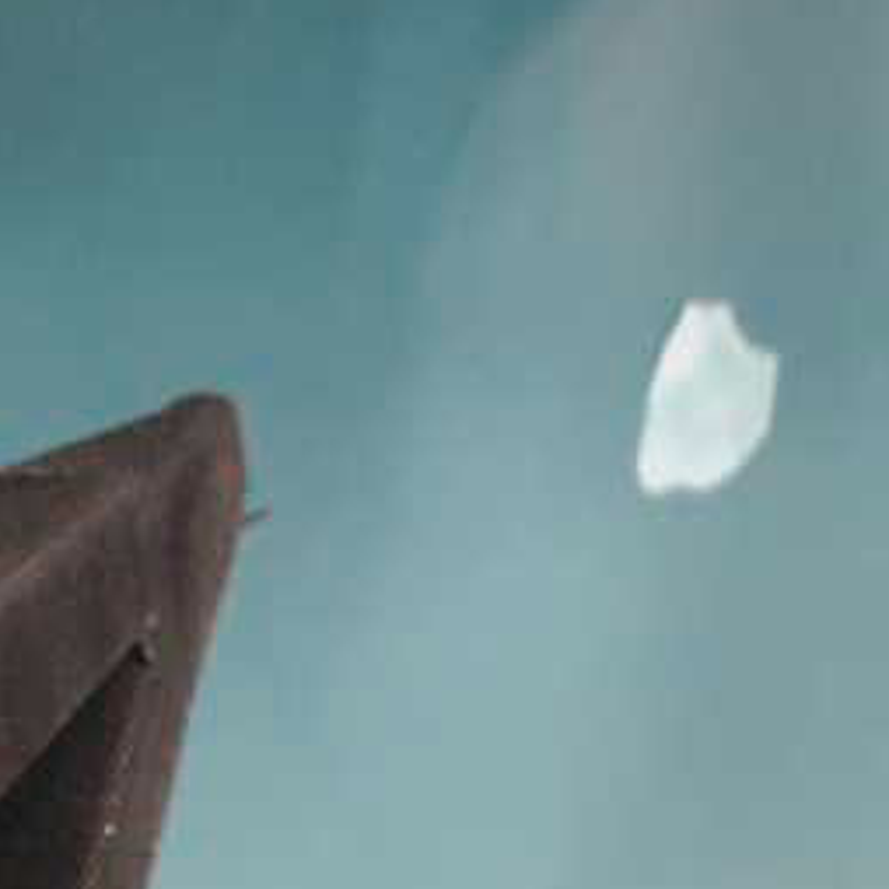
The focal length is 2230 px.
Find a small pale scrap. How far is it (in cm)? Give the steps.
Pixel: (701, 400)
Edges: (696, 494), (725, 304)
Apparent size = √((725 - 696)² + (494 - 304)²) = 192 px
Actual size ≈ 1.8 cm
Distance from the camera = focal length × actual size / apparent size = 2230 × 1.8 / 192 = 20.9 cm
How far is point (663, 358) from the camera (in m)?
0.209
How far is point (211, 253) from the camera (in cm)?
20.8
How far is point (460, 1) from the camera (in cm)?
21.2
